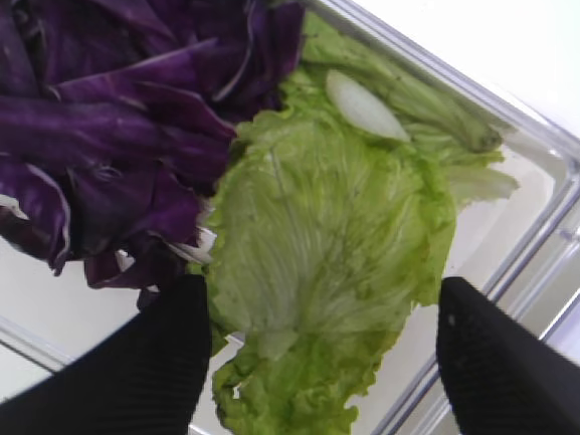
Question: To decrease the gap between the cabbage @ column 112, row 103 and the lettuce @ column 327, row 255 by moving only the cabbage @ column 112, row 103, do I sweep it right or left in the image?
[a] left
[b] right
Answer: b

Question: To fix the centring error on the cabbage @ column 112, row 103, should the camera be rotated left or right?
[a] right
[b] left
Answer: b

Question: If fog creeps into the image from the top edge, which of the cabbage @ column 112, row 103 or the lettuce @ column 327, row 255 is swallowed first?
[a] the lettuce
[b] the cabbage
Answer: b

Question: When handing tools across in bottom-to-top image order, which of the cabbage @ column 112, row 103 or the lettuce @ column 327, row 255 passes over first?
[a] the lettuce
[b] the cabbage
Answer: a

